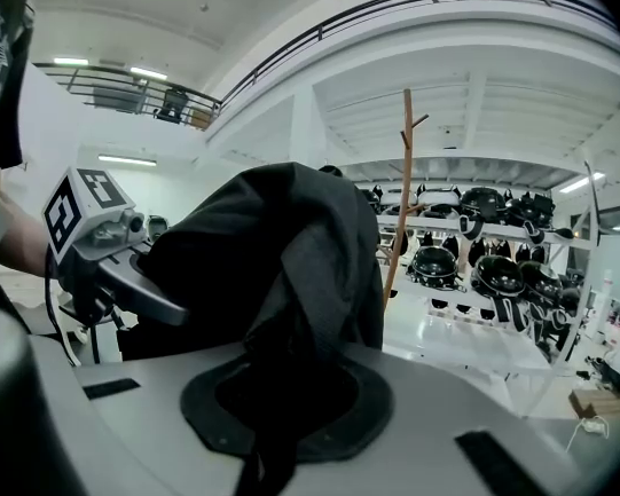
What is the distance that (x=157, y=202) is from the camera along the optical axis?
3107 mm

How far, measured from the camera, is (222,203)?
11.1 centimetres

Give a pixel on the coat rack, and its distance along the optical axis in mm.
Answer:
[407,164], 675 mm

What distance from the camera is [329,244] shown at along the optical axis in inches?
3.96

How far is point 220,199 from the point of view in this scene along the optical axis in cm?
11.3

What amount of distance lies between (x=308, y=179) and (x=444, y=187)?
1.819 meters

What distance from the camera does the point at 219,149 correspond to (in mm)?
2698

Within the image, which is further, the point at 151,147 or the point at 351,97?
the point at 151,147

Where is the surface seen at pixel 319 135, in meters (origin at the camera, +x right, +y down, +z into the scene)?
(0.098, -1.040, 1.438)

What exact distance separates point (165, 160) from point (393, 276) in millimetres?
4945

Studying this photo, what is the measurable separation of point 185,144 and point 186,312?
4.200m

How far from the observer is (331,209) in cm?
10.5

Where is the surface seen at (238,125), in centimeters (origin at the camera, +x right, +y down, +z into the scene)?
(-99.3, -177.0, 204.7)

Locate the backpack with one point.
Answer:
(274,267)

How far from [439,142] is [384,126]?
3.336 feet

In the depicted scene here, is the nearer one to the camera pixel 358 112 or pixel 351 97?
pixel 351 97

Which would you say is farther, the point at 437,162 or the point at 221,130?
the point at 221,130

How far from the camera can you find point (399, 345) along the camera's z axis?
1.060 m

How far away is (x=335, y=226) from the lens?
0.103 m
